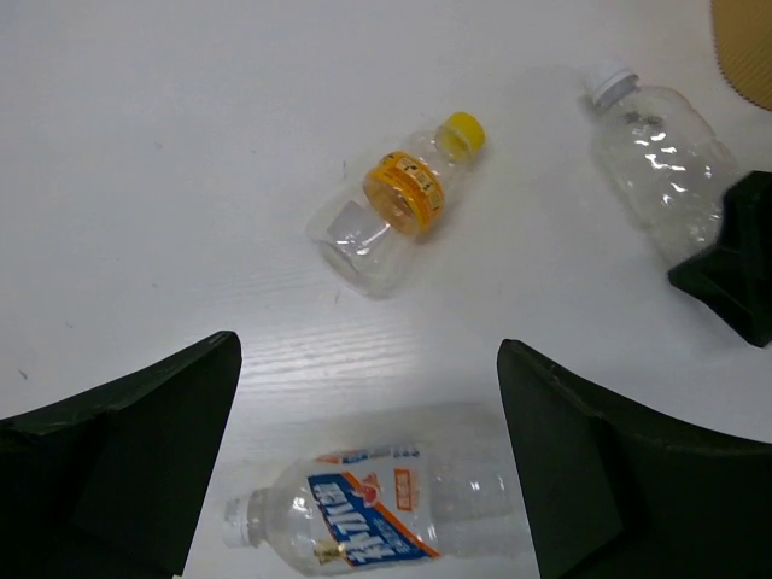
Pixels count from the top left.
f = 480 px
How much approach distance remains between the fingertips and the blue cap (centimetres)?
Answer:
Can't see any blue cap
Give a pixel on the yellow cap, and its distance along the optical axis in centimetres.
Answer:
x=465, y=130, 33.6 cm
